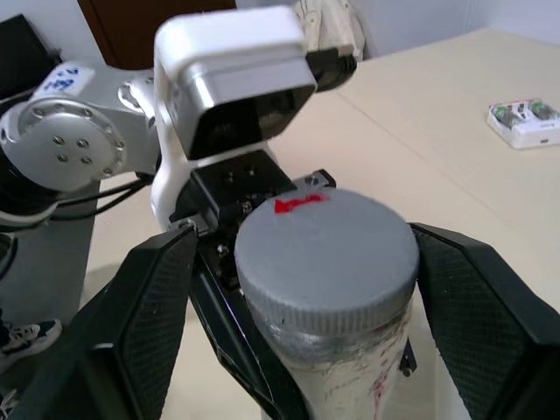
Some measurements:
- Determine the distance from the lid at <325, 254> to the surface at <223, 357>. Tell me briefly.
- 5.2 cm or so.
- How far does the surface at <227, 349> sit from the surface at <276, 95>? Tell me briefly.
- ~7.9 cm
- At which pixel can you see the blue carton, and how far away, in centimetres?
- This image doesn't seem to have a blue carton in it.
